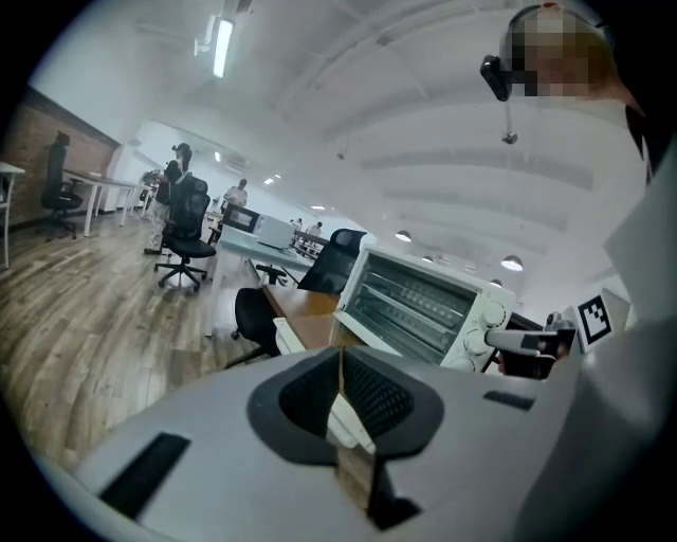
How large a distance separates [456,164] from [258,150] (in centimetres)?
406.6

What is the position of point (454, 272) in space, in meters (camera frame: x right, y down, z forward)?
(0.250, 0.008, 0.302)

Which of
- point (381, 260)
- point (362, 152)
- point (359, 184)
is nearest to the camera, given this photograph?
point (381, 260)

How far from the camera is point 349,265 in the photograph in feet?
3.432

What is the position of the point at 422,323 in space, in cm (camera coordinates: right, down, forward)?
(20.7, 13.5, 35.7)

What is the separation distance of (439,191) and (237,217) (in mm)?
4340

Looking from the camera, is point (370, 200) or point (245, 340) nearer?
point (245, 340)

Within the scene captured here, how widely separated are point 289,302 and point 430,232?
625.7 cm

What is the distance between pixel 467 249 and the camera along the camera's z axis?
490.7 cm

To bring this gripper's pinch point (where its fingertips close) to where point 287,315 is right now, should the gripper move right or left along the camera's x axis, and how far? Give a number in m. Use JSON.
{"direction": "left", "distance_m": 0.145}

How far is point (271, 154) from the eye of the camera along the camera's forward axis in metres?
2.863

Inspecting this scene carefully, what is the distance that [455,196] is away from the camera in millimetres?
3241

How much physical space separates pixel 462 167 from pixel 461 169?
0.064 m

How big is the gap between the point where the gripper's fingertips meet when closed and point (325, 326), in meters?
0.335

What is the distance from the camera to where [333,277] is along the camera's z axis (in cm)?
106.7

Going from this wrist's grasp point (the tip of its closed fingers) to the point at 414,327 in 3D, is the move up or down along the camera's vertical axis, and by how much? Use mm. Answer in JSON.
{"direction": "down", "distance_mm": 97}

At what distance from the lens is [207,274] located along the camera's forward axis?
1727mm

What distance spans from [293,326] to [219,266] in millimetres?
820

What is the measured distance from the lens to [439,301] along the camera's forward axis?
33.7cm

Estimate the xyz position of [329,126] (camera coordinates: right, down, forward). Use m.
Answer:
(-0.204, -3.123, 2.804)

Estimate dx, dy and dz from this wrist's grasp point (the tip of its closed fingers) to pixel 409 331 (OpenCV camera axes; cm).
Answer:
(17.6, 11.0, 26.8)

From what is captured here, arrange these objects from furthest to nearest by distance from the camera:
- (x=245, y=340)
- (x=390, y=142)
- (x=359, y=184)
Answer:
(x=359, y=184) → (x=390, y=142) → (x=245, y=340)

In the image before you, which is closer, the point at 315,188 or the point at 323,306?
the point at 323,306

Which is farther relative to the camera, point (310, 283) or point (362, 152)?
point (362, 152)

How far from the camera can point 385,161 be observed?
11.091ft

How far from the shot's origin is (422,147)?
2497 mm

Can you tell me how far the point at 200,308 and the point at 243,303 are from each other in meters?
0.757
